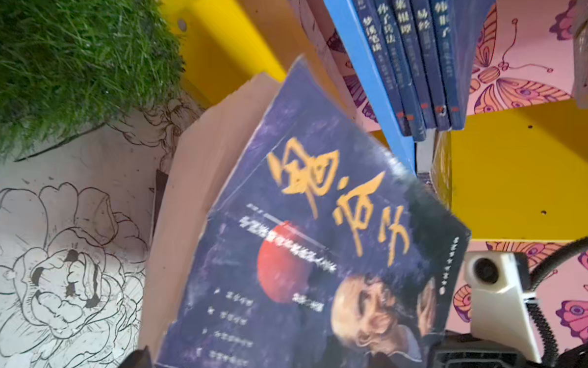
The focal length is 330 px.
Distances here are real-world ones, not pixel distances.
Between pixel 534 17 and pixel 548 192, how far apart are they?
0.838 ft

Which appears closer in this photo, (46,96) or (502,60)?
(46,96)

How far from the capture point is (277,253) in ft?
0.45

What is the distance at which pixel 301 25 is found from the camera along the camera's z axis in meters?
0.48

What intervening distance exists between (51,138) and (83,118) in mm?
28

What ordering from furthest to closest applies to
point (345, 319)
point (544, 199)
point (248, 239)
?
point (544, 199) > point (345, 319) > point (248, 239)

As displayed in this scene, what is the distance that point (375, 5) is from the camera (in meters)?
0.19

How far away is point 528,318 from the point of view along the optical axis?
11.65 inches

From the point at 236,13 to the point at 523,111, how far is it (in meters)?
0.48

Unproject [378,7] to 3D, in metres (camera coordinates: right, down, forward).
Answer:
(0.047, -0.094, 0.194)

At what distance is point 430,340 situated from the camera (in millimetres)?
244

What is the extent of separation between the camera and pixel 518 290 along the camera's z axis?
0.977ft

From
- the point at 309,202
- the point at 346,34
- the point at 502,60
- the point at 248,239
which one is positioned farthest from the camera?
the point at 502,60

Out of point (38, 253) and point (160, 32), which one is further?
point (160, 32)

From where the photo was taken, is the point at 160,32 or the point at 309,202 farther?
the point at 160,32

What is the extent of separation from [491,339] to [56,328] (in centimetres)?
33.2

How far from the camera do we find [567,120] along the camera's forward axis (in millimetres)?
532

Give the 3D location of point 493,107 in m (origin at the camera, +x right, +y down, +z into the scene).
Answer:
(0.402, -0.148, 0.729)

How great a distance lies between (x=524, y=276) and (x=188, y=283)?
310mm

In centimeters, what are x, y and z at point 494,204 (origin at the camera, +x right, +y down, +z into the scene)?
(29.5, 2.9, 53.1)

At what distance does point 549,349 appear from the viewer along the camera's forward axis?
30.7 centimetres

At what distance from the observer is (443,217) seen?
9.40 inches

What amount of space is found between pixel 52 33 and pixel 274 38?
27.4 cm
